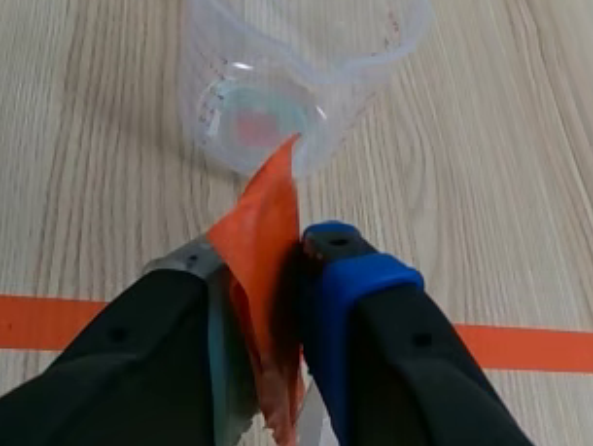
The surface at (494, 111) vs the surface at (129, 394): is the first one nearer the camera?
Nope.

The surface at (537, 61) vs the surface at (372, 73): is the first one nearer the camera?
Nope.

The surface at (259, 152) vs the surface at (226, 308): is the first one nearer the camera?
Nope.

